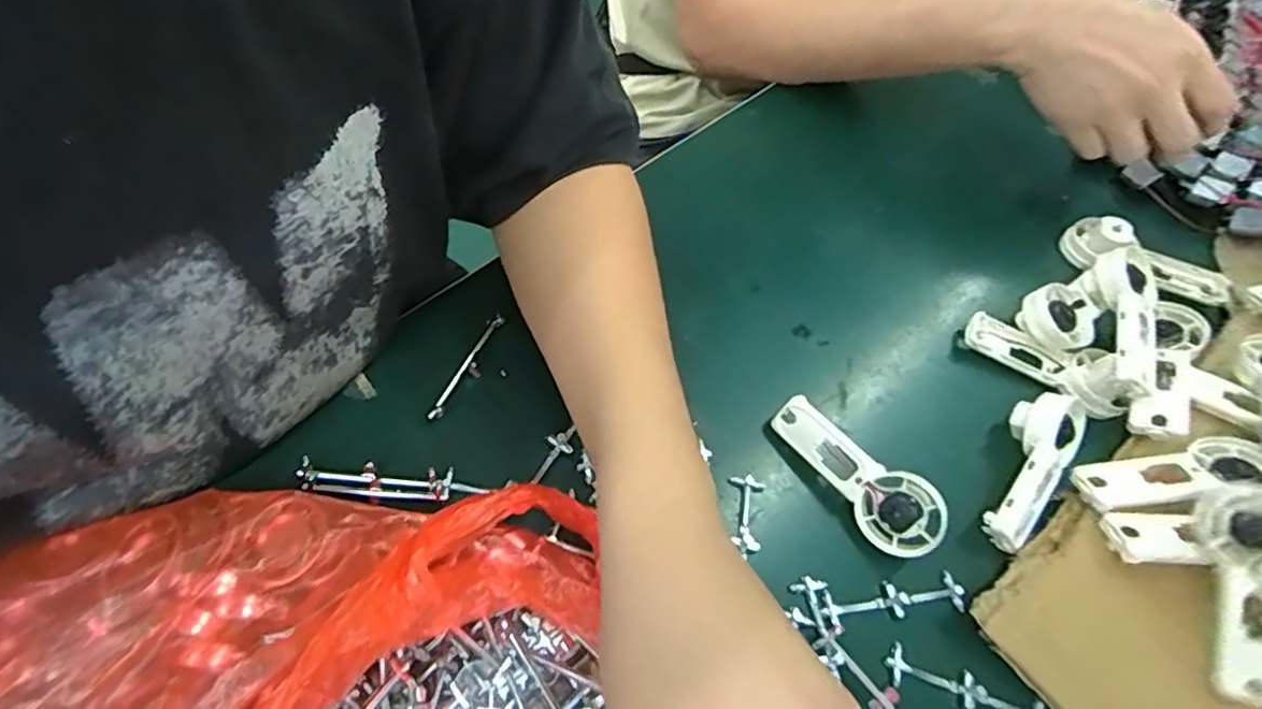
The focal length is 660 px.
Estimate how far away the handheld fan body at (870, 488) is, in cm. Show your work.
Opposite edges: (778, 410), (937, 547)
Physical size ≈ 11.1 cm
Apparent size = √((937 − 778)² + (547 − 410)²) = 210 px
Distance = focal length × physical size ÷ apparent size = 660 × 11.1 ÷ 210 = 34.9 cm
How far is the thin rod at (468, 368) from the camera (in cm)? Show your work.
Opposite edges: (501, 315), (429, 421)
Physical size ≈ 7.3 cm
Apparent size = √((501 − 429)² + (421 − 315)²) = 128 px
Distance = focal length × physical size ÷ apparent size = 660 × 7.3 ÷ 128 = 37.6 cm
